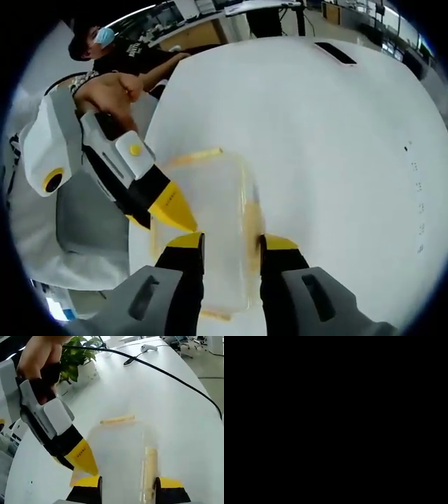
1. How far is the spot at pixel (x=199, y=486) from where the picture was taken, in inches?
Approx. 4.1 inches.
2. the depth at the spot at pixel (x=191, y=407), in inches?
Approx. 8.1 inches.
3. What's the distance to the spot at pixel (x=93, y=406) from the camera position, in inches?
Approx. 15.7 inches.
